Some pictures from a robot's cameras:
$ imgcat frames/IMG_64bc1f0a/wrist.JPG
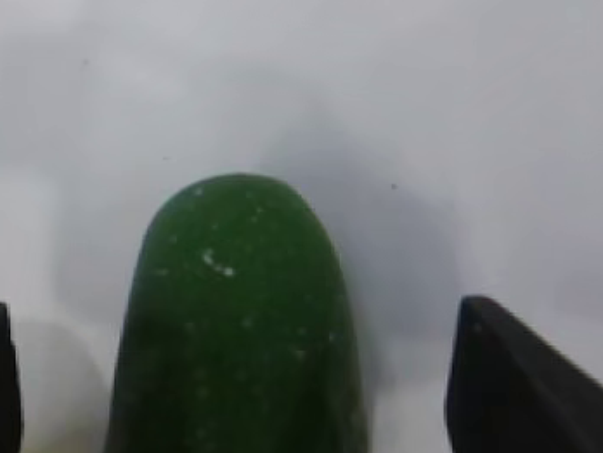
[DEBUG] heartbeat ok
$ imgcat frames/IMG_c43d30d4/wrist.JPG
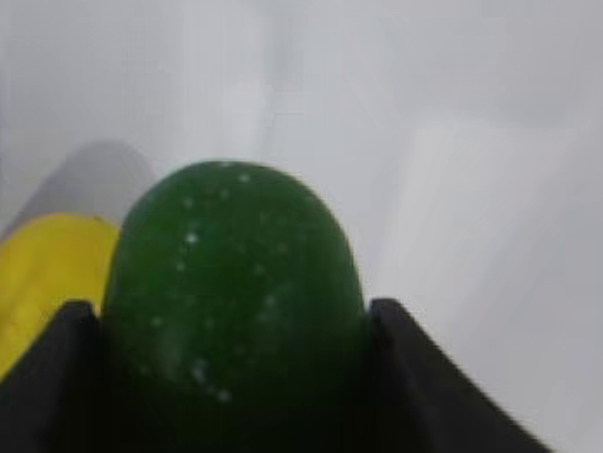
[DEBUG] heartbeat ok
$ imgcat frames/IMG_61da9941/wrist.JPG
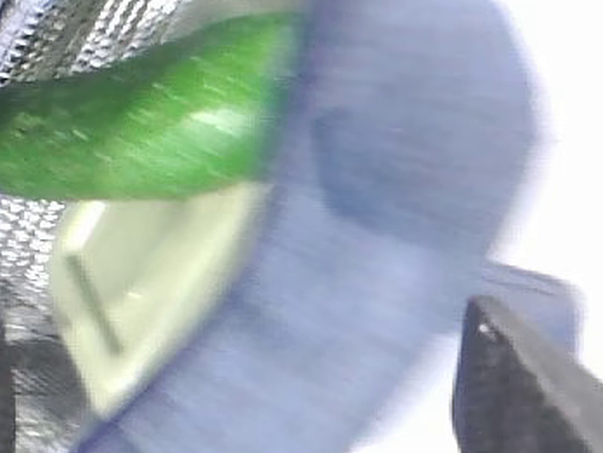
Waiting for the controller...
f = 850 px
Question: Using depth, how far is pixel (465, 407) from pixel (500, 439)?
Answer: Approximately 1.2 centimetres

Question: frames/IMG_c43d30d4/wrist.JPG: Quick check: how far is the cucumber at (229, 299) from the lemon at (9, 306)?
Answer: Approximately 14.0 centimetres

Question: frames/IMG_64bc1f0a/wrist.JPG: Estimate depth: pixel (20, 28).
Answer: Approximately 17.8 centimetres

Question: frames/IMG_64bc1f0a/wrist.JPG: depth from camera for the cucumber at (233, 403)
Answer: Approximately 11.8 centimetres

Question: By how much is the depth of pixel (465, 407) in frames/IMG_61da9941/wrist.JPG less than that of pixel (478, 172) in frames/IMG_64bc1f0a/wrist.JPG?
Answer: 3.7 centimetres

